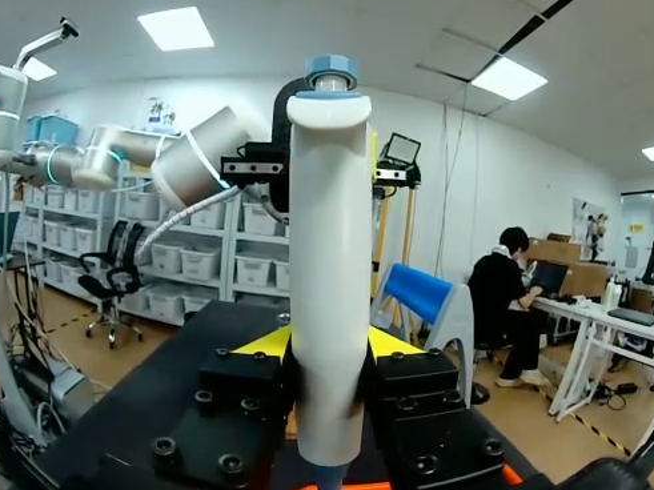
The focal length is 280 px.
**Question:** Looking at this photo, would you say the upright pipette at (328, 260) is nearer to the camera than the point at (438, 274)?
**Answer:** yep

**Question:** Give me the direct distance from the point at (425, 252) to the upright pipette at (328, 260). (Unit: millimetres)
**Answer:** 2919 millimetres

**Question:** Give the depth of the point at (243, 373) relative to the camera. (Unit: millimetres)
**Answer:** 64 millimetres

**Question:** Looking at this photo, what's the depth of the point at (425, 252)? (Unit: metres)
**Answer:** 2.805 metres

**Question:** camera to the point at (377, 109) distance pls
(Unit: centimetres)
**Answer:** 269.1 centimetres

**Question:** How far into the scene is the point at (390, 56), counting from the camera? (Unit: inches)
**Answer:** 79.9 inches

